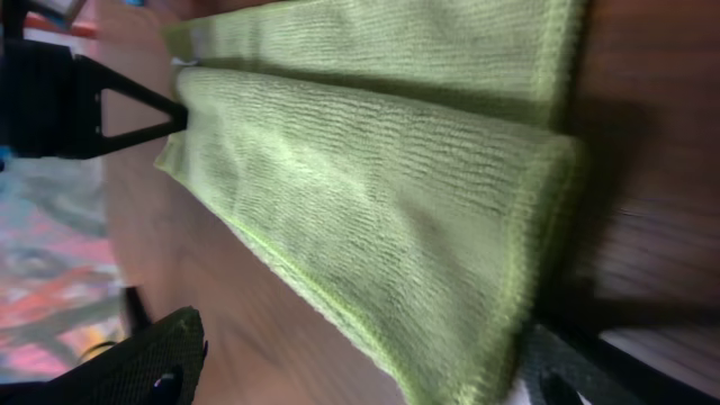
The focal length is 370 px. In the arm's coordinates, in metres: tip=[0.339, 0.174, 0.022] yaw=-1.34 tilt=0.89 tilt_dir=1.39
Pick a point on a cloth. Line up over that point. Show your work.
Cloth: at (394, 195)
Going straight down, the gripper lands at: (418, 309)
Gap right in the picture ≈ -0.010 m
Gap up in the picture ≈ 0.034 m
Picture right, in the arm's axes = (cos(yaw), sin(yaw)) = (cos(-1.34), sin(-1.34)) = (0.229, -0.973)
Picture up, in the arm's axes = (-sin(yaw), cos(yaw)) = (0.973, 0.229)
Move = gap right × picture right + gap up × picture up = -0.010 × (0.229, -0.973) + 0.034 × (0.973, 0.229) = (0.031, 0.018) m
Target = tip + move = (0.339, 0.174) + (0.031, 0.018) = (0.370, 0.192) m
Length of the move = √(0.031² + 0.018²) = 0.036 m
Lined up before moving (within 0.02 m)? 0.036 ≥ 0.02, so no
